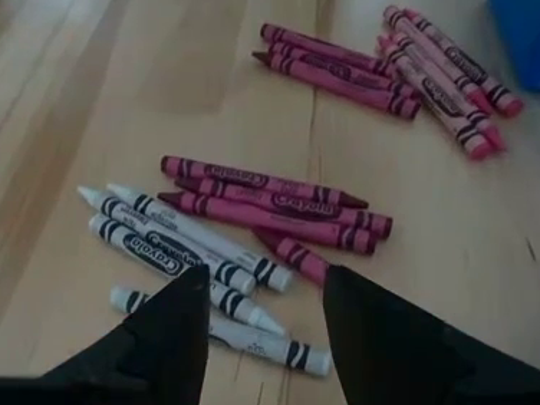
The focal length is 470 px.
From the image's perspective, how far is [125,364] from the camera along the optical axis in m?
0.06

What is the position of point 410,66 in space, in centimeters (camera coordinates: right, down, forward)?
(7.0, -6.8, 24.2)

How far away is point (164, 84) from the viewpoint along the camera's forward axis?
0.25 meters

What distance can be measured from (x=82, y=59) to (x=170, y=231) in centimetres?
14.4

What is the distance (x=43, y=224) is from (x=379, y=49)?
0.20 metres

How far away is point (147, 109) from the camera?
0.781 ft

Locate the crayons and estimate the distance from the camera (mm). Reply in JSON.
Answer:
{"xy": [264, 220], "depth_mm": 188}

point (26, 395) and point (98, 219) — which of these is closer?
point (26, 395)

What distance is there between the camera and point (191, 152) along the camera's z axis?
22.0 centimetres

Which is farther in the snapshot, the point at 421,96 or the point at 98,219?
the point at 421,96

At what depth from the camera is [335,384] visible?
156mm

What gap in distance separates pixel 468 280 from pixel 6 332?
17.4 centimetres

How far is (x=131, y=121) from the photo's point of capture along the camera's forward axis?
23.4 centimetres

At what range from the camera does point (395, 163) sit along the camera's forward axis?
0.21m

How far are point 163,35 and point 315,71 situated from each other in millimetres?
101

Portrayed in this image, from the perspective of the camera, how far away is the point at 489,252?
185 mm

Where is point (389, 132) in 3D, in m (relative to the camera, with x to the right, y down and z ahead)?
(0.056, -0.033, 0.224)
